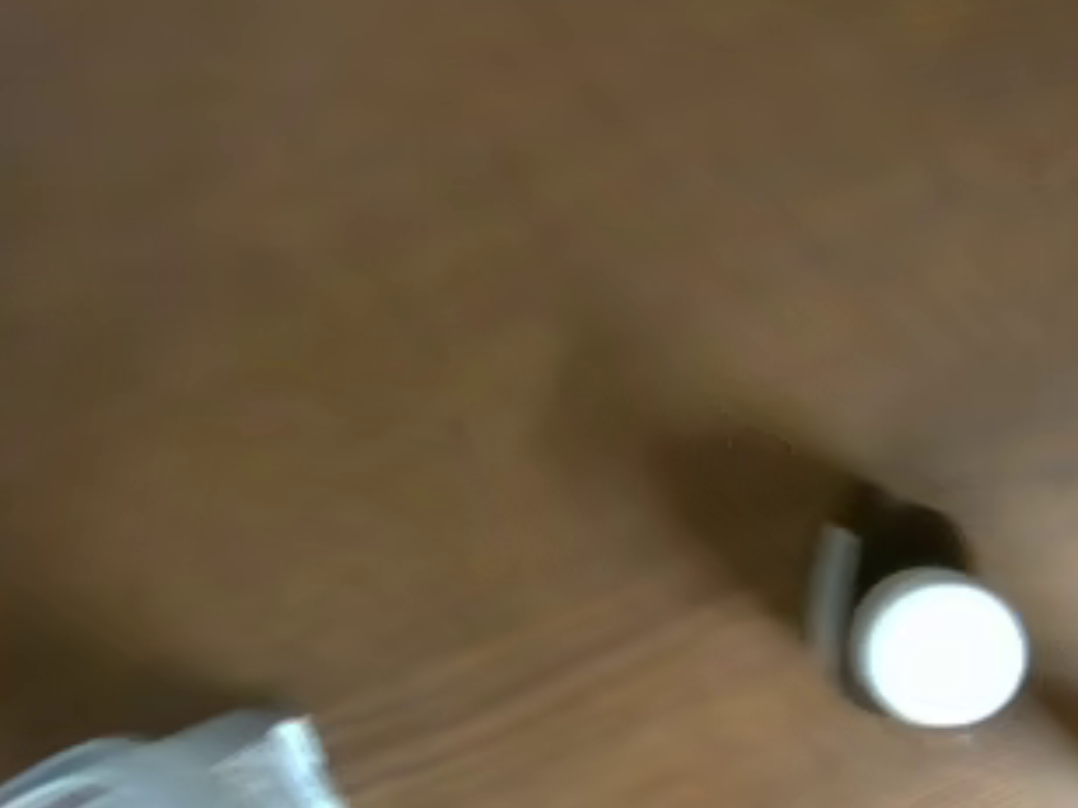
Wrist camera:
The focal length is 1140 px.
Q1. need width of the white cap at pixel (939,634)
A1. approximately 3.5 cm

